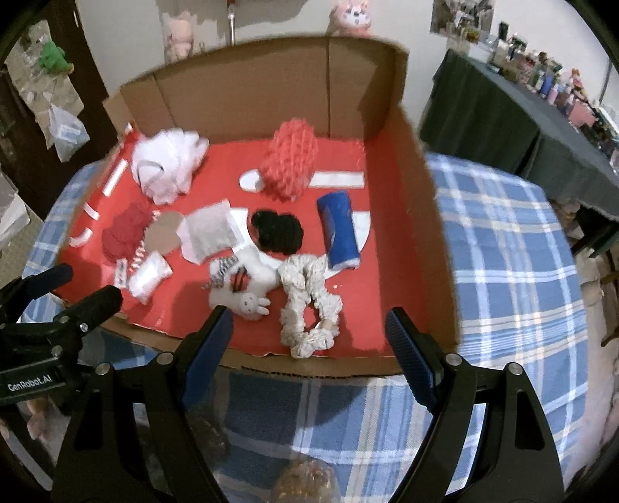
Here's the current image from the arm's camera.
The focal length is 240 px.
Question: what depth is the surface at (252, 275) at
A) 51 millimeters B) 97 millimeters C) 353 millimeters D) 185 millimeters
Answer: D)

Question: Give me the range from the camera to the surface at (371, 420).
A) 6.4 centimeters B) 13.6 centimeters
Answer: B)

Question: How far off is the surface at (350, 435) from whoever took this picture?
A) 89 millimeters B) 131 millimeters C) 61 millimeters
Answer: B)

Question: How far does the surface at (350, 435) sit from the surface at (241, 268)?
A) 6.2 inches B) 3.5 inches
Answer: A)

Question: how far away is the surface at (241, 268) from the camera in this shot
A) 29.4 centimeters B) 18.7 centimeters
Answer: B)

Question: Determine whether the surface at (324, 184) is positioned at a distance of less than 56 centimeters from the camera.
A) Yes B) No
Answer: A)

